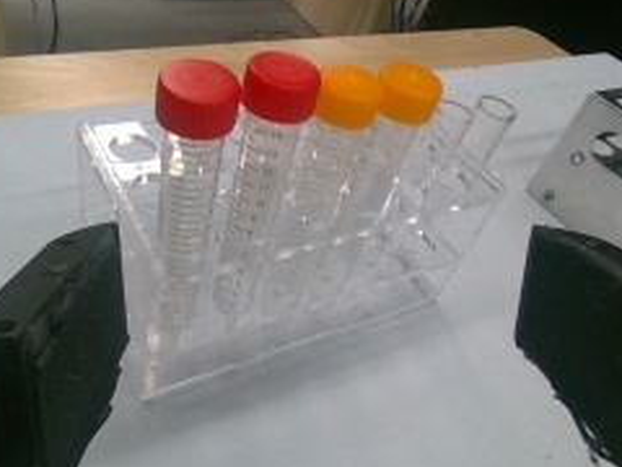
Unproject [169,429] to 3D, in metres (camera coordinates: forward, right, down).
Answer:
(0.202, -0.052, 0.072)

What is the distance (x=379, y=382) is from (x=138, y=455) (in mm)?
104

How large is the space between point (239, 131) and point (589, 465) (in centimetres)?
19.9

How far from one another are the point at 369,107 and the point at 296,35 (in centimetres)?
210.9

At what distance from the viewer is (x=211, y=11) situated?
211.6cm

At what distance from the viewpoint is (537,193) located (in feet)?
1.237

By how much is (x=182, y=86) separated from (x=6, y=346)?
0.291 ft

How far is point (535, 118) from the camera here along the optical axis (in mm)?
468

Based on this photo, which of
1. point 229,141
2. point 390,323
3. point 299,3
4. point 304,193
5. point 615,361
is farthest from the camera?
point 299,3

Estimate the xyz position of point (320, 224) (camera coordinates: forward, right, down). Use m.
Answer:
(0.198, 0.003, -0.003)

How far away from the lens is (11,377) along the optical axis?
0.199ft

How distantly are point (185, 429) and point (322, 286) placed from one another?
78 millimetres

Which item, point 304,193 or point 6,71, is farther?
point 6,71

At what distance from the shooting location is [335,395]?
233 mm

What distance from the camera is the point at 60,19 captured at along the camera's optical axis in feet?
5.936

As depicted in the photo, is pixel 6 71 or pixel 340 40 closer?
pixel 6 71

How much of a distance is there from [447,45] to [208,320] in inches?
18.35

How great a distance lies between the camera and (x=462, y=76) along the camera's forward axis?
1.620 ft

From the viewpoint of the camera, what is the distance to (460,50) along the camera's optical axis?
0.587 meters

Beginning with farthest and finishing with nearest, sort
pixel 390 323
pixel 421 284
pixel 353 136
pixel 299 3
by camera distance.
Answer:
pixel 299 3 > pixel 421 284 > pixel 390 323 > pixel 353 136

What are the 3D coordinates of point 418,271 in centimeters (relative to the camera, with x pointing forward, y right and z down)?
(25.3, 4.7, 1.7)

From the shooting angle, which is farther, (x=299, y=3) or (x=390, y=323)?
(x=299, y=3)

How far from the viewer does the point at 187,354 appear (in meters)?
0.226
